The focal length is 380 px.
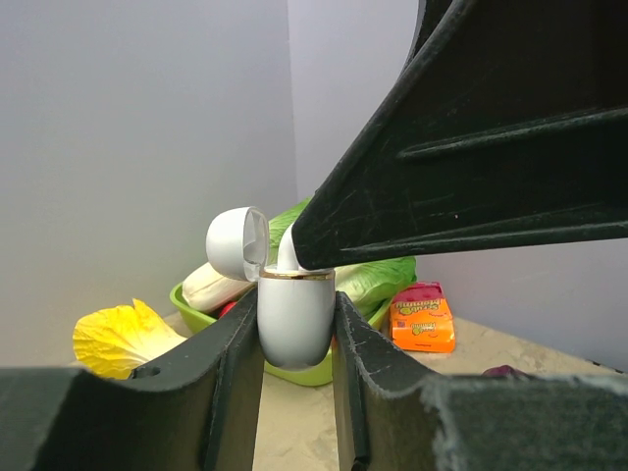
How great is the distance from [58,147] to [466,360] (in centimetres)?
69.3

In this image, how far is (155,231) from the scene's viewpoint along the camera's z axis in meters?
0.687

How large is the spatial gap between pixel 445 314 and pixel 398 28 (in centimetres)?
51.2

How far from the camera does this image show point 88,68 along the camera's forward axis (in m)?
0.556

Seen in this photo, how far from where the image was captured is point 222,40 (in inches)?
28.19

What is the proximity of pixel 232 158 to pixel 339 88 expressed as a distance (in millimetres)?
265

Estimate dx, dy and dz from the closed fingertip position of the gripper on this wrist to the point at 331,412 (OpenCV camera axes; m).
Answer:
(0.023, 0.210, 0.365)

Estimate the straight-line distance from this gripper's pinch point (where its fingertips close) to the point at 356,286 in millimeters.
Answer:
436

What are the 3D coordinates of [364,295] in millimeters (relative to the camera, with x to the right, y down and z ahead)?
(67, 86, 575)

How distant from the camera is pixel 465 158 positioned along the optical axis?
0.087m

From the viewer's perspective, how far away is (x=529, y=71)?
0.080m

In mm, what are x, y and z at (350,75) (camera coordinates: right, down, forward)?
(62, -330, 768)

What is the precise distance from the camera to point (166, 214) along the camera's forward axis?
696mm

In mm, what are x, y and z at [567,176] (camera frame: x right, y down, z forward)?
(54, -14, 83)

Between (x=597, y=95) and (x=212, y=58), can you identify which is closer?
(x=597, y=95)

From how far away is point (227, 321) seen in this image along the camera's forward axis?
10.6cm

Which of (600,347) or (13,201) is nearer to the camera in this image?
(13,201)

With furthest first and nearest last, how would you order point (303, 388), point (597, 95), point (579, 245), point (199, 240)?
point (199, 240) > point (579, 245) > point (303, 388) > point (597, 95)

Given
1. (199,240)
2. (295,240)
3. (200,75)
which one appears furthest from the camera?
(199,240)

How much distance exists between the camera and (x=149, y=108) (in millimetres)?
636

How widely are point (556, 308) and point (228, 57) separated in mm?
749

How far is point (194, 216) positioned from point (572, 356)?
0.703 m

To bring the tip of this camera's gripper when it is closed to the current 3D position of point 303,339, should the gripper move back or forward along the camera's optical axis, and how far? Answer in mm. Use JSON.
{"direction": "back", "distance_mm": 44}

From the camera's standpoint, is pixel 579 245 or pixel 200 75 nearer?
pixel 579 245

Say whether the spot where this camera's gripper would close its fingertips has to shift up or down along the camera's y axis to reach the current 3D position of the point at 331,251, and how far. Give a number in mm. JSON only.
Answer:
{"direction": "up", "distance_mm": 21}

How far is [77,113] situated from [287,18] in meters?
0.493

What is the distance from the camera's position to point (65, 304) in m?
0.593
